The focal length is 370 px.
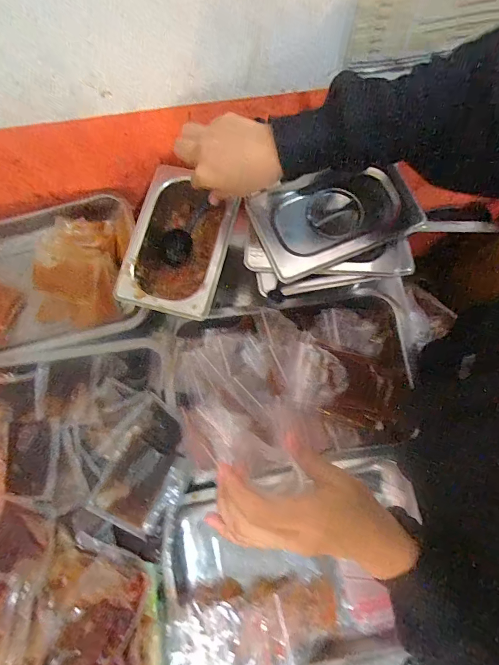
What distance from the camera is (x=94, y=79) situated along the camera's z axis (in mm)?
359

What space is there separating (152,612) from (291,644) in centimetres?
14.7

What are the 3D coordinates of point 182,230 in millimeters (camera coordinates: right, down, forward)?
(-86, -131, 480)

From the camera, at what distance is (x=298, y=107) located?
0.41 m

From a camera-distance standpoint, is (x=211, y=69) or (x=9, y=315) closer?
(x=211, y=69)

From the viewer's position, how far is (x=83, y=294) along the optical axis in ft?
1.56

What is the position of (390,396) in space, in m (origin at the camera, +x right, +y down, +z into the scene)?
(0.170, 0.077, 0.449)

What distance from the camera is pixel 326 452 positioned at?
43.2cm

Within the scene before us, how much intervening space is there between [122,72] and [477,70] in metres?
0.31

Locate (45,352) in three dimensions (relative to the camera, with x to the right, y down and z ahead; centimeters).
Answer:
(-25.5, 2.5, 46.5)

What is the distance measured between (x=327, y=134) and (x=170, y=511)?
0.43 m

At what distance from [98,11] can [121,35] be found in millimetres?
23

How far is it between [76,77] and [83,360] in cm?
29.8

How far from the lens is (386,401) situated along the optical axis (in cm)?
44.8

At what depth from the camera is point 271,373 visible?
0.45m

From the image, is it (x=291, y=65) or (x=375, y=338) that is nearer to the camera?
(x=291, y=65)

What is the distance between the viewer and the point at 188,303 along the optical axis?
0.41m

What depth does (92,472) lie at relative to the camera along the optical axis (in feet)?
1.33

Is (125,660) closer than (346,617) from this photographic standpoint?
Yes

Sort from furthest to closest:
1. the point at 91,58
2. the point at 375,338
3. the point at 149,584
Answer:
the point at 375,338 > the point at 149,584 > the point at 91,58

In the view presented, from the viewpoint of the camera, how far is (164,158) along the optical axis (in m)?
0.48

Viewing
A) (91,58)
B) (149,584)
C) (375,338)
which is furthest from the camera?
(375,338)

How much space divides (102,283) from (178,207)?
13.9 cm
